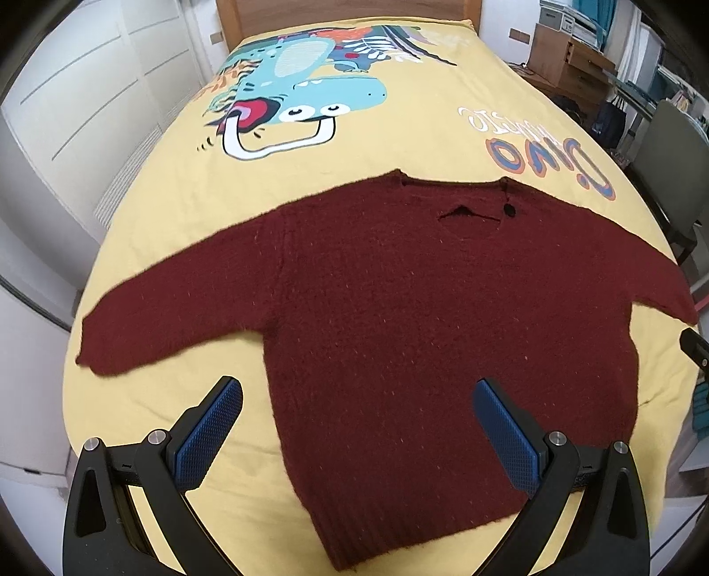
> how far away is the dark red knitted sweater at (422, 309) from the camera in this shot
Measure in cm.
approximately 29.1 cm
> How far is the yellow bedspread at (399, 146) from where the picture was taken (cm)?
approximately 41.9 cm
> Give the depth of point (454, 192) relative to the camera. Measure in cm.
approximately 35.5 cm
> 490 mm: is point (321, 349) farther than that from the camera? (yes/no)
no
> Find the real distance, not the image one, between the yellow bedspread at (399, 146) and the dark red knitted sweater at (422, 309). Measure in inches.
approximately 12.1 in
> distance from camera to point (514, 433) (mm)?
approximately 71 mm
